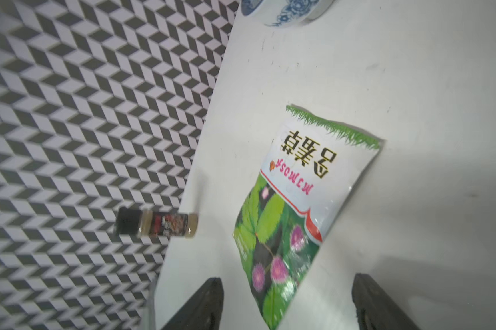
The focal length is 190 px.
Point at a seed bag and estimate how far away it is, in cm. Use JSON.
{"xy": [319, 155], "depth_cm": 13.6}
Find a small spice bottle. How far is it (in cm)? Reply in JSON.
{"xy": [140, 223], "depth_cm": 30.7}
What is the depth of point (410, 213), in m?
0.088
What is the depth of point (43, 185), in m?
0.391
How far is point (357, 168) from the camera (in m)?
0.111
